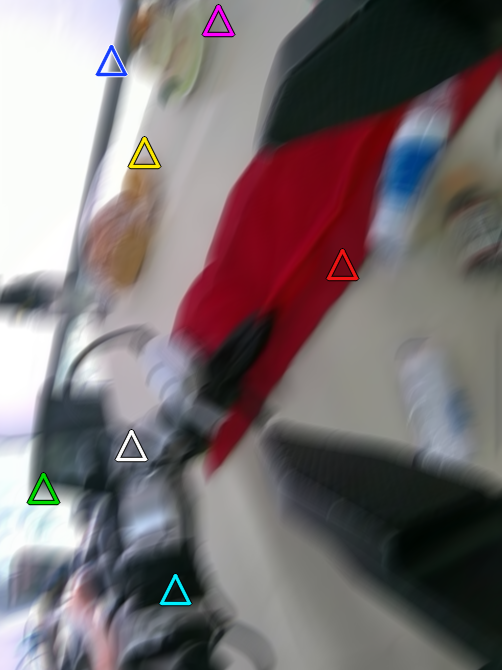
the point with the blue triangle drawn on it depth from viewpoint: 72.1 centimeters
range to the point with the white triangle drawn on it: 36.9 centimeters
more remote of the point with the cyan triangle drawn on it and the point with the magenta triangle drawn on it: the point with the magenta triangle drawn on it
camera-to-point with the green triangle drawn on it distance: 120.3 centimeters
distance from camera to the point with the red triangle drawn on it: 32.6 centimeters
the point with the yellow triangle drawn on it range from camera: 65.8 centimeters
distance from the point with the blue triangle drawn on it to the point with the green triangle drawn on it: 112.4 centimeters
